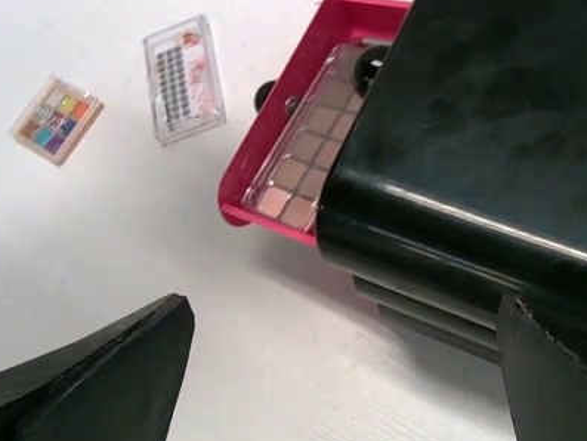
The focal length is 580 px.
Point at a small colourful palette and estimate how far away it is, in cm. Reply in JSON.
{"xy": [61, 114], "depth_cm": 55.0}
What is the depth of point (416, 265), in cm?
23.4
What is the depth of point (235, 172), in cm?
36.2
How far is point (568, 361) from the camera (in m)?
0.100
